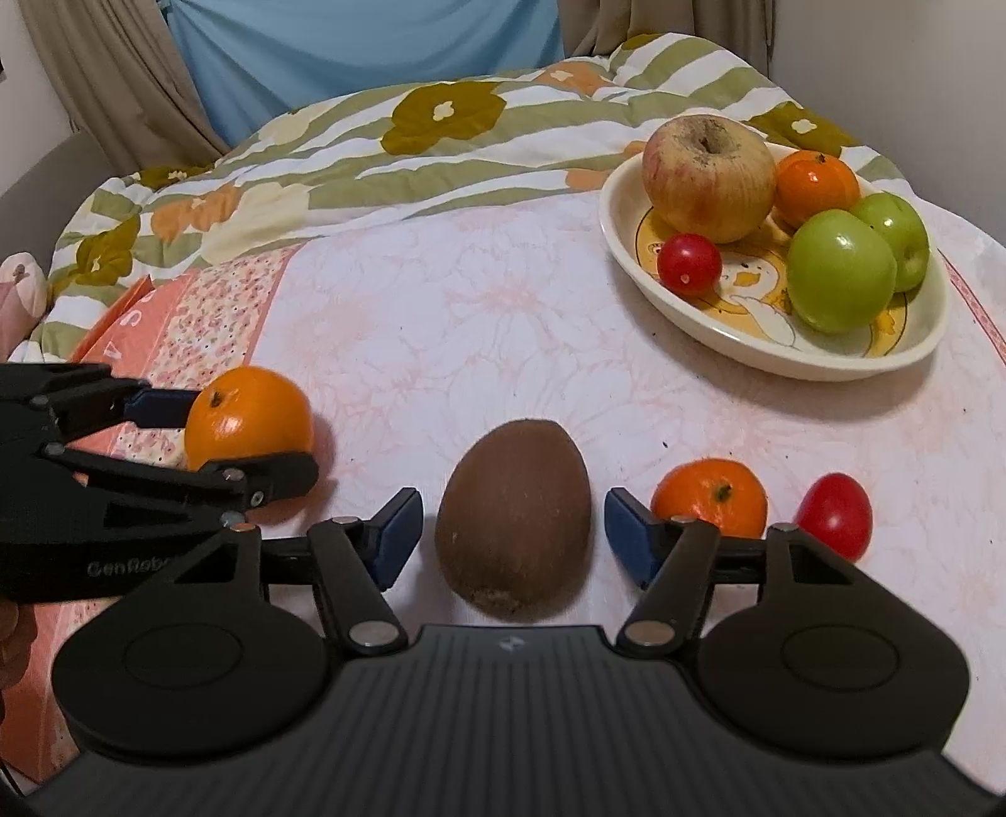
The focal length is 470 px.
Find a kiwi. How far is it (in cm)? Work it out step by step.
Location: (513, 513)
Edge pixels: (437, 520), (592, 520)
Apparent size = 592 − 437 = 155 px
True size ≈ 4.6 cm
Depth = focal length × true size / apparent size = 470 × 4.6 / 155 = 13.9 cm
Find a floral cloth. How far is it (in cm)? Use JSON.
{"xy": [503, 302], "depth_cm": 23.7}
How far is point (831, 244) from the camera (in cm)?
15.8
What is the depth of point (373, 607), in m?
0.064
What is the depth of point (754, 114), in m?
0.730
